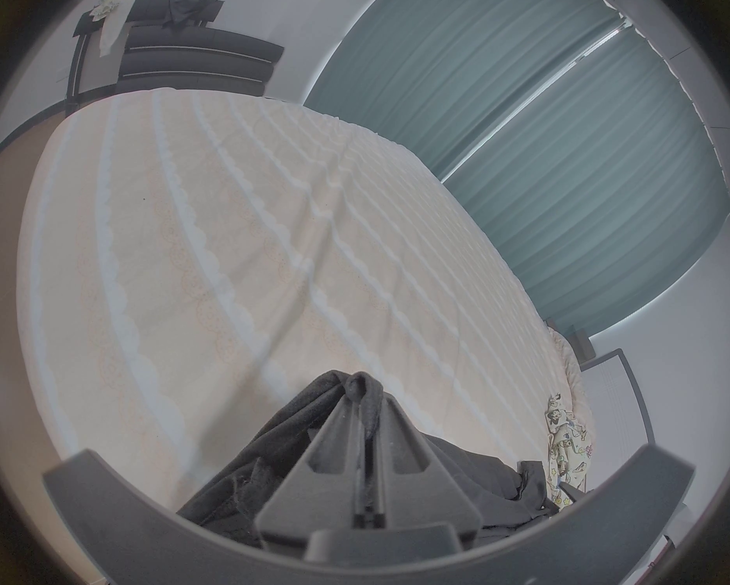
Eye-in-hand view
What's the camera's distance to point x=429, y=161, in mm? 1330 mm
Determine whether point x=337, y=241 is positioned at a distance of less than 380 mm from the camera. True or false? true
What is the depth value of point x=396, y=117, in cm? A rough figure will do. 127 cm
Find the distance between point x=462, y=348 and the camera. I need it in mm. 297 mm
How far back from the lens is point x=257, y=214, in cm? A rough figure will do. 19 cm
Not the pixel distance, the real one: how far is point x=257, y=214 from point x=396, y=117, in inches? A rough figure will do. 68 in
